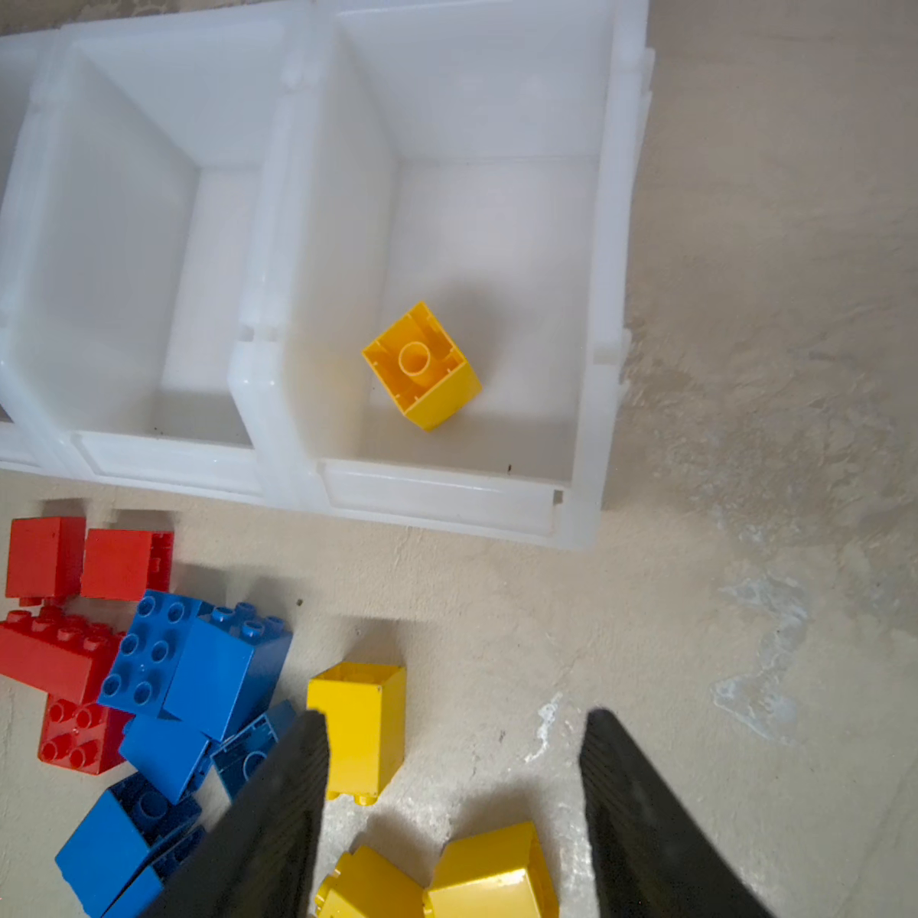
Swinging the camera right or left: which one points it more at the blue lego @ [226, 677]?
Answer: left
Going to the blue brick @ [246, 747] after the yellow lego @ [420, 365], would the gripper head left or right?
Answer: left
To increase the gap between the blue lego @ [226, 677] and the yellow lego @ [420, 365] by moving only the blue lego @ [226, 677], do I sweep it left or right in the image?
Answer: left
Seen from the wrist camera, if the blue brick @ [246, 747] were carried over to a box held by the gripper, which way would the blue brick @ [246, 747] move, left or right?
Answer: right
